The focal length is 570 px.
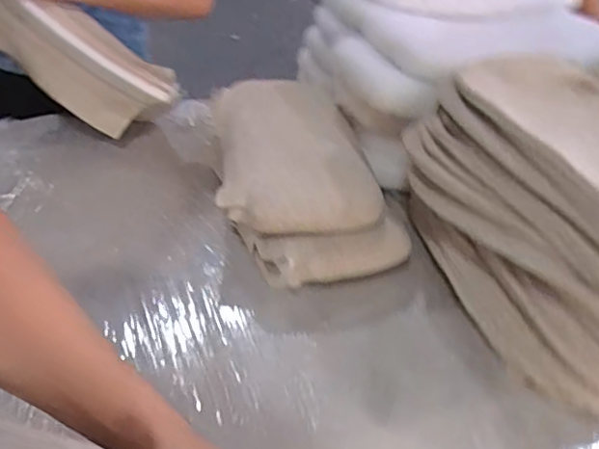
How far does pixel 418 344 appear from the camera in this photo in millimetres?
745

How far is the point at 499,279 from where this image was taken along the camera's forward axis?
0.720 meters

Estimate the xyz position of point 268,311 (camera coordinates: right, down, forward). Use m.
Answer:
(-0.042, 0.118, 0.770)

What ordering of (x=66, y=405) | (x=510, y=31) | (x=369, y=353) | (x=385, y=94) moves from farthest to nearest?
(x=510, y=31)
(x=385, y=94)
(x=369, y=353)
(x=66, y=405)

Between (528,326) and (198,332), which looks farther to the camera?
(198,332)

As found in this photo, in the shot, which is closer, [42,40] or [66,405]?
[66,405]

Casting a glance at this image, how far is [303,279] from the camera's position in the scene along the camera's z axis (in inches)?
30.57

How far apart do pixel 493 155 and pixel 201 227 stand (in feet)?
1.530

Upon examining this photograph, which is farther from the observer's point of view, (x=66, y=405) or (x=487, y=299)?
(x=487, y=299)

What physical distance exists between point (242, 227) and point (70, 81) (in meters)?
0.443

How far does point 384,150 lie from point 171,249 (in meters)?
0.405

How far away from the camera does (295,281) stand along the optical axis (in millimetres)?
780

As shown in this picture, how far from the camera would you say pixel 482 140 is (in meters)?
0.712

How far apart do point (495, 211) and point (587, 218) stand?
12.9cm

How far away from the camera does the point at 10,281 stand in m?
0.402

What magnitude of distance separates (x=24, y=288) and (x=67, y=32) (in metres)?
0.708

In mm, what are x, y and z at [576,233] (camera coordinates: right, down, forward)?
(285, 9, 588)

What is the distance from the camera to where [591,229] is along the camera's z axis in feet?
1.873

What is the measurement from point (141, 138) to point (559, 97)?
0.764 metres

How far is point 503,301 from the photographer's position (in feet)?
2.353

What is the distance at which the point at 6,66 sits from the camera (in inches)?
47.29

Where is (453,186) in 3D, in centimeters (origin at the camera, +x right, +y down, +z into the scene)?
(20.5, -5.1, 75.8)

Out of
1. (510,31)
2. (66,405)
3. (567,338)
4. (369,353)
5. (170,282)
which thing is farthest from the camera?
(510,31)
